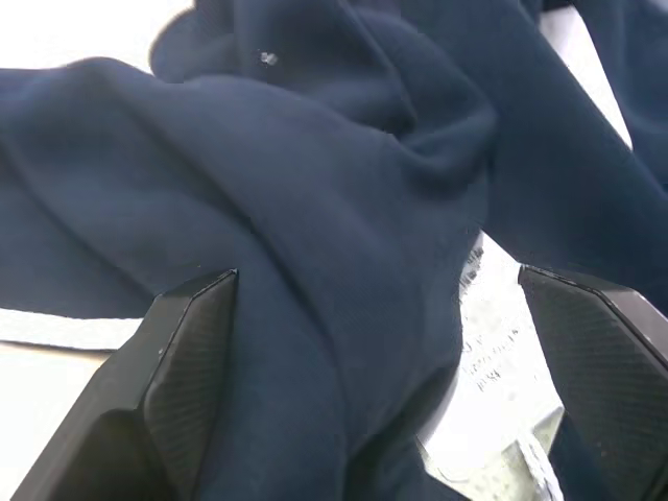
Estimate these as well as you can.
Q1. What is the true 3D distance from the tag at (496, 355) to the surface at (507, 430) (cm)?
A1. It comes to 2.2 cm.

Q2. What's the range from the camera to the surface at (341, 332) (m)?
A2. Roughly 0.095 m.

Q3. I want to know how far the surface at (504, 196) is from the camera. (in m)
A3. Roughly 0.144 m.

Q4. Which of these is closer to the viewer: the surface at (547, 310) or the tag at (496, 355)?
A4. It's the surface at (547, 310).

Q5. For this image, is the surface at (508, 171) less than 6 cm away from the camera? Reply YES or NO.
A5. NO.

